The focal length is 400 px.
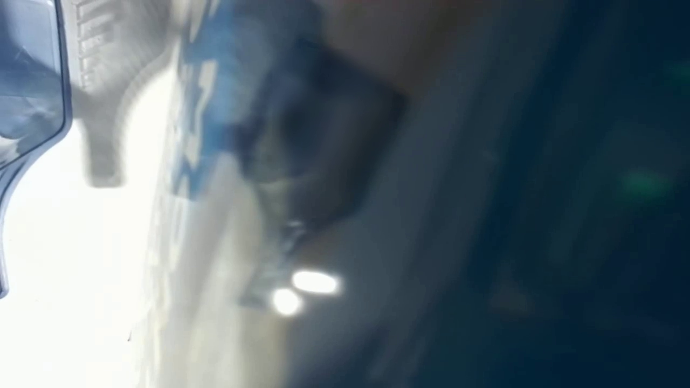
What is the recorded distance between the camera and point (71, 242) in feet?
0.700

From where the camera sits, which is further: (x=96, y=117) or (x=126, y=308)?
(x=126, y=308)

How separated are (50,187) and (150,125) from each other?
5.7 centimetres

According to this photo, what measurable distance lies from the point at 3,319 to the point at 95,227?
67mm

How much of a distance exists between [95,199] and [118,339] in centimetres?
9.1

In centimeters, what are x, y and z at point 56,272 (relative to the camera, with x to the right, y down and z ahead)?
(-15.8, 4.1, 21.5)

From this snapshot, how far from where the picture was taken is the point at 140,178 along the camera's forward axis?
22.0 centimetres

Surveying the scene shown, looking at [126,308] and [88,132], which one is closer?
[88,132]

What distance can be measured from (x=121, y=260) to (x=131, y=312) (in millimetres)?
36

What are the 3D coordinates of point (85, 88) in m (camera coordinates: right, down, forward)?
(-0.129, -0.054, 0.196)

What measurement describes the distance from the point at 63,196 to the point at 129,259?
0.160 ft

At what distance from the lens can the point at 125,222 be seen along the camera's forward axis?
0.223 m

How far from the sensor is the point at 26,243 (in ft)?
0.670

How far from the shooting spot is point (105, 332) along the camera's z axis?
237 mm

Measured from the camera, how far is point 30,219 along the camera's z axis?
0.202 m

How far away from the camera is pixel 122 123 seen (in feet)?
0.684

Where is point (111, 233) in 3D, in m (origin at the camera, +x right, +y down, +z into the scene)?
(-0.132, 0.020, 0.222)

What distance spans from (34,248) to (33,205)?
0.94 inches

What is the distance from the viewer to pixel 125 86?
204 millimetres

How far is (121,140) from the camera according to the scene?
21.1cm
